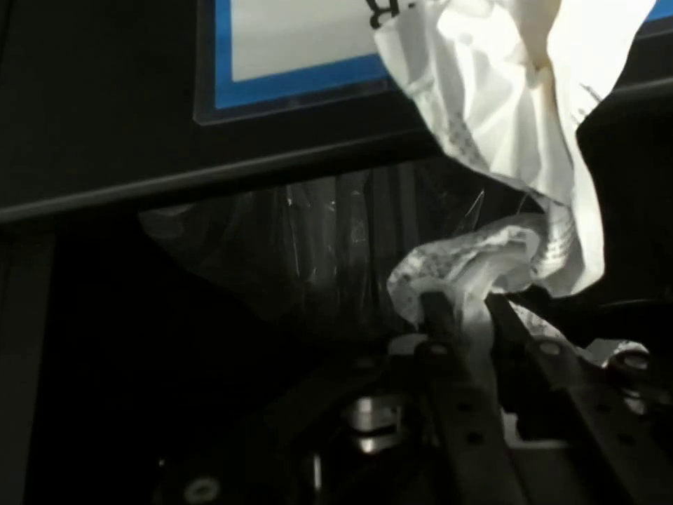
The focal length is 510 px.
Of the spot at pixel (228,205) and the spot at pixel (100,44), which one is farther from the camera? spot at pixel (228,205)
